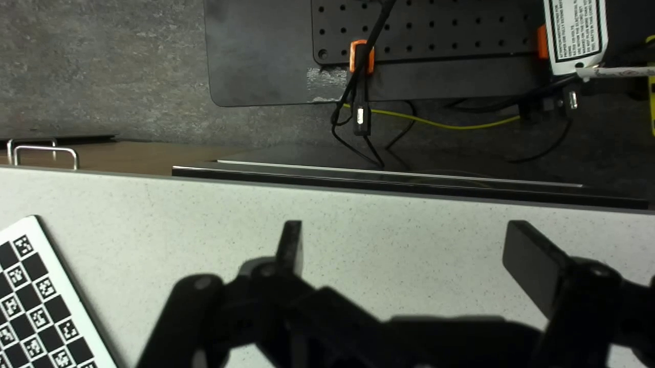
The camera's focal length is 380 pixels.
Out of the surface at (323, 124) and the surface at (363, 219), the one further from the camera is the surface at (323, 124).
The distance separating the surface at (363, 219) and the surface at (598, 222) is roughly 9.5 inches.
Seen from the camera, the surface at (564, 293) lies at a depth of 3.8 inches.
The camera is separated from the surface at (598, 222) by 15.3 inches.
The straight-line distance between the surface at (557, 302) and the surface at (493, 19) is 17.6 inches.
Seen from the camera, the surface at (116, 275) lies at a depth of 19.3 inches.
